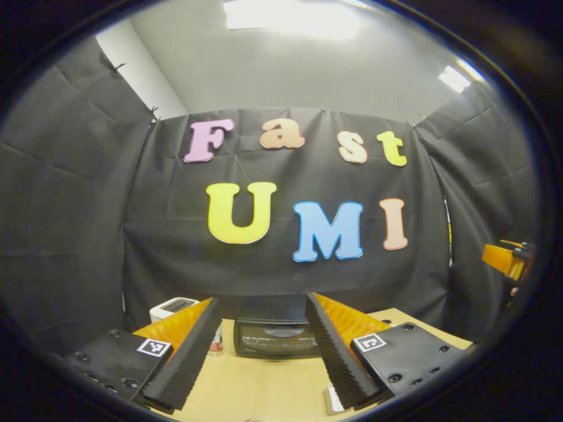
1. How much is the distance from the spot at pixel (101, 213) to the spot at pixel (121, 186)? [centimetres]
22.9 cm
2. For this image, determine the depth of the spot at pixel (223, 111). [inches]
46.2 in
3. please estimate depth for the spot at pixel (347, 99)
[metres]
2.050 m
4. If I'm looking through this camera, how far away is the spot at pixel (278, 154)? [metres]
1.052 m
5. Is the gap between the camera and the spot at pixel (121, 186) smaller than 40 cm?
no
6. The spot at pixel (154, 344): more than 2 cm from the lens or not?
yes
